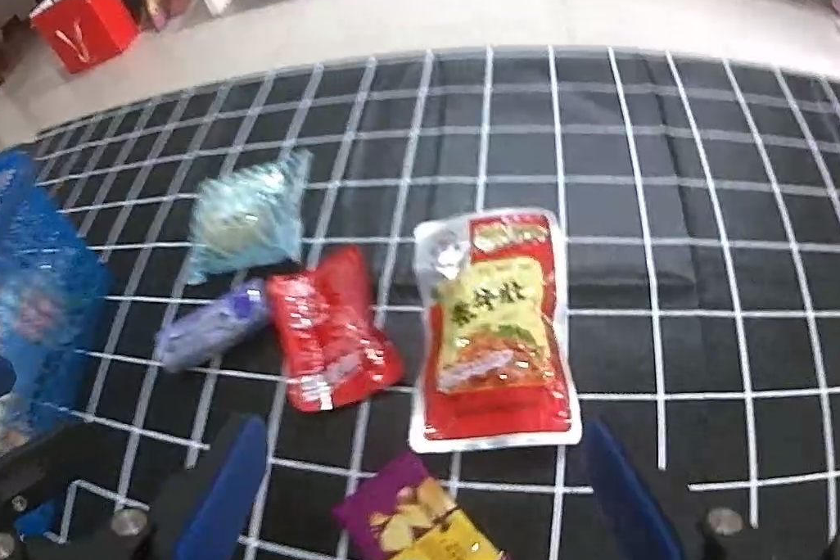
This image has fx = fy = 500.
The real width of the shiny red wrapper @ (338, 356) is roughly five centimetres.
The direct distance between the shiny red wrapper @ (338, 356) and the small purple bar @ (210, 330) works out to eight centimetres.
